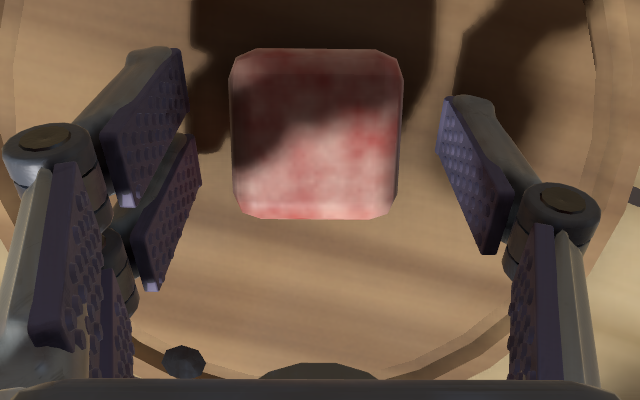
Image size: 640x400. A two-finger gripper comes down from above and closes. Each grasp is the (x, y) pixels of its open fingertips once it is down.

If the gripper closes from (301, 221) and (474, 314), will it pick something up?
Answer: No

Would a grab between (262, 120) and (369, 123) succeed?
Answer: No

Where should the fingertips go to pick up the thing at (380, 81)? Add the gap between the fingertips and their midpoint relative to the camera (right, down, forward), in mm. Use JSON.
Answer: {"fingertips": [[205, 121], [425, 122]], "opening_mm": 67, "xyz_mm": [-1, -24, 149]}

